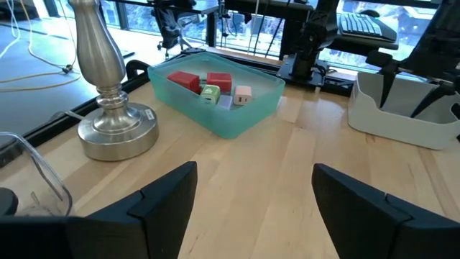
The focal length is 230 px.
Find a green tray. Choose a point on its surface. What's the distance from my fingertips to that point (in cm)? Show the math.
Where the fingertips would meet: at (253, 172), depth ≈ 11.0 cm
Green tray: at (241, 121), depth ≈ 42.6 cm
Ahead = object depth − fingertip depth = 42.6 − 11.0 = 31.6 cm
Right of the fingertips ≈ 0.6 cm
Down from the fingertips ≈ -3.7 cm
Straight-line distance = √(ahead² + right² + down²) = √(31.6² + 0.6² + (-3.7)²) = 31.8 cm
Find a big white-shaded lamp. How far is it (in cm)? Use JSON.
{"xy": [108, 94], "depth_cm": 35.2}
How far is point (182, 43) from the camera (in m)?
2.991
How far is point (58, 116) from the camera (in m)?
0.422
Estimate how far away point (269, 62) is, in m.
0.752
